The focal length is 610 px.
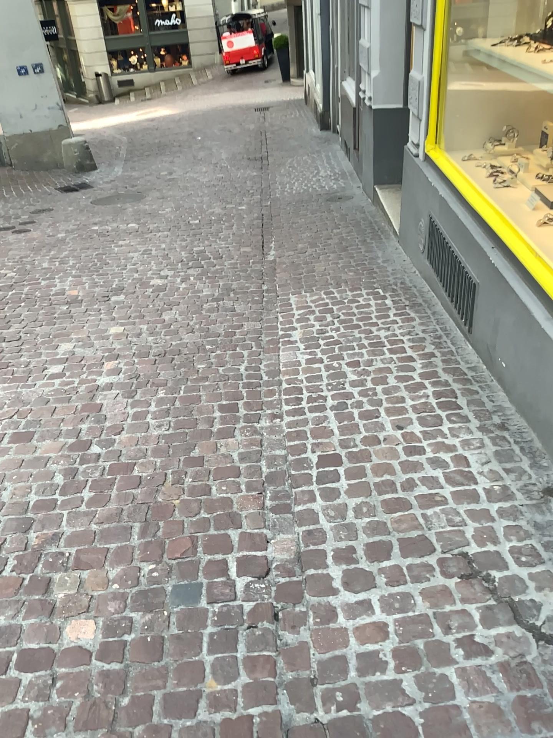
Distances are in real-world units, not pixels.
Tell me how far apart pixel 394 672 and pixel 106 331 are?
2.92 metres

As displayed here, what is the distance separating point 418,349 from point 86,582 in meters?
2.09

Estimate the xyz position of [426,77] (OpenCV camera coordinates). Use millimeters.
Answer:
(982, -1839, 3980)

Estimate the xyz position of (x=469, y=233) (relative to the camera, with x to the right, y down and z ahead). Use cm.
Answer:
(100, -66, 315)

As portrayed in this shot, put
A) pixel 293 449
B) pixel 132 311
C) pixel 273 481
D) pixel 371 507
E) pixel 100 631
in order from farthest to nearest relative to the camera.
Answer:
1. pixel 132 311
2. pixel 293 449
3. pixel 273 481
4. pixel 371 507
5. pixel 100 631

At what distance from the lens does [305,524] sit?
2.20 metres

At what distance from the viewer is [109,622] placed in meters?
1.85

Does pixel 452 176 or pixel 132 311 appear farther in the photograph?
pixel 132 311

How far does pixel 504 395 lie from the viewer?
281 cm

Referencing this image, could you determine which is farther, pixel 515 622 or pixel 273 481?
pixel 273 481

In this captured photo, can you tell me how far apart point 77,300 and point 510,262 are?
3091mm

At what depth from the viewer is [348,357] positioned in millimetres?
3348

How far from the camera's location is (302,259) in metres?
4.94

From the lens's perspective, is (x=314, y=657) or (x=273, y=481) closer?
(x=314, y=657)

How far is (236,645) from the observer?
1.75 m

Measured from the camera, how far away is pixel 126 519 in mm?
2277

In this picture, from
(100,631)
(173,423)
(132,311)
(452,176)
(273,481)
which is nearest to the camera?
(100,631)

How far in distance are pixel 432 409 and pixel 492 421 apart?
0.89 feet

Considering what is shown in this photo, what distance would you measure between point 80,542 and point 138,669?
1.99 ft

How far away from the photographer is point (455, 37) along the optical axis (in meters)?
3.87

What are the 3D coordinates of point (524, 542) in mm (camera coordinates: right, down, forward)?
(805, 584, 1979)

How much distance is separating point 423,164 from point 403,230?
26.7 inches

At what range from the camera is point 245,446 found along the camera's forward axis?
268cm
